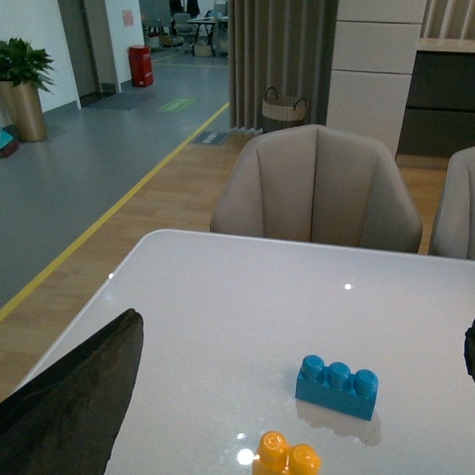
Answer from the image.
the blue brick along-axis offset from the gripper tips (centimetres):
23.5
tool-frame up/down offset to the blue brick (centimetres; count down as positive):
30.3
